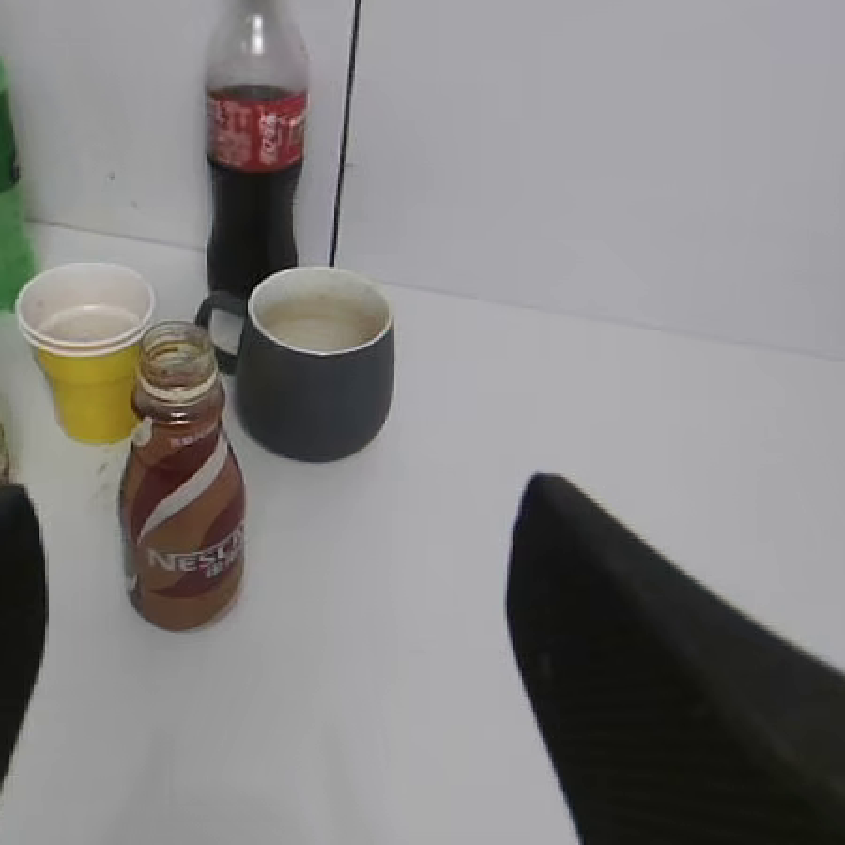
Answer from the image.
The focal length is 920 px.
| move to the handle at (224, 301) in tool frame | 1.1 inches left, 4.4 inches down, 15.2 inches forward |
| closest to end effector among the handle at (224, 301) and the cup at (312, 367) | cup |
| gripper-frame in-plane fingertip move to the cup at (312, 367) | 0.8 inches right, 4.8 inches down |
